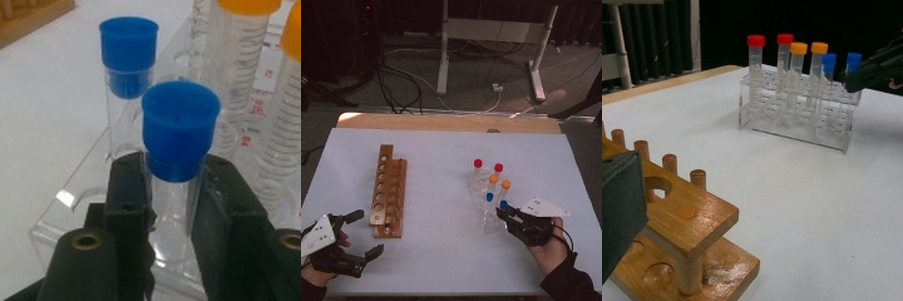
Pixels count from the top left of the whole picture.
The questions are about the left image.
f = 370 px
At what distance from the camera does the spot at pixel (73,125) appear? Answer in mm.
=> Roughly 250 mm.
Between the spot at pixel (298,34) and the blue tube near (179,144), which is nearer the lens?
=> It's the blue tube near (179,144).
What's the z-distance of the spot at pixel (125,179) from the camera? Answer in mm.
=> It's roughly 86 mm from the lens.
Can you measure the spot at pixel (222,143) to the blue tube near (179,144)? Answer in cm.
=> I get 7.3 cm.
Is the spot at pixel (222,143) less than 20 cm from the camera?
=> yes
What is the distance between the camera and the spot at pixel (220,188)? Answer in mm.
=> About 82 mm from the camera.
